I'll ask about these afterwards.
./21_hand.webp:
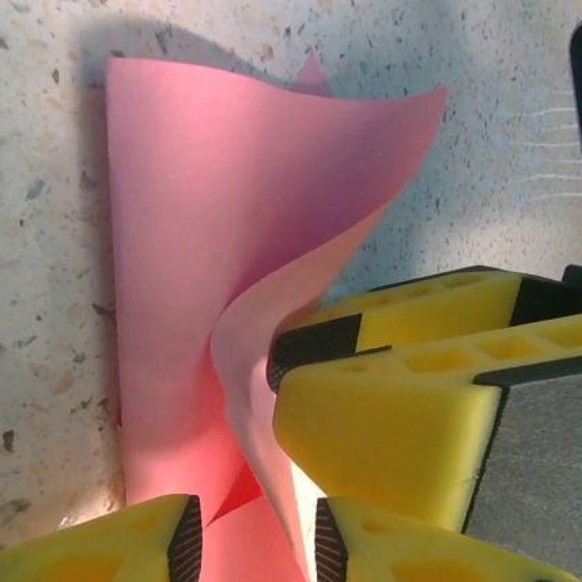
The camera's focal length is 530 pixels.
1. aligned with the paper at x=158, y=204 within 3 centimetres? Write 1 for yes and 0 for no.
0
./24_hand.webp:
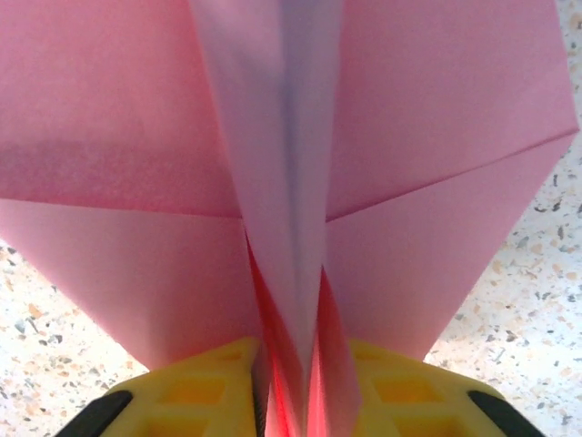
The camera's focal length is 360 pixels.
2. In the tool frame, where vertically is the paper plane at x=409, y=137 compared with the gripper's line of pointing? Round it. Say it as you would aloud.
up by five centimetres
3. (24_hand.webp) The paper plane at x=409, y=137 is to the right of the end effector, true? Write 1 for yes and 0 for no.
1
